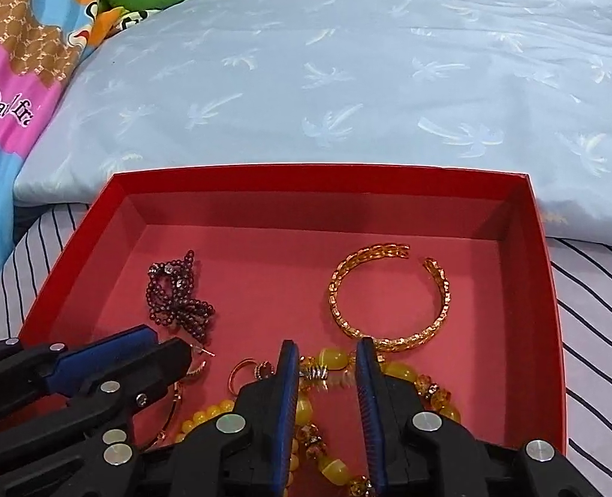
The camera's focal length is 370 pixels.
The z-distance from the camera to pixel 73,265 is nineteen centimetres.
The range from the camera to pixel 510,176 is fifteen centimetres.
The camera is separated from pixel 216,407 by sixteen centimetres.
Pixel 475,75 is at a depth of twenty-three centimetres.
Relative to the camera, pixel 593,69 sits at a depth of twenty-three centimetres.
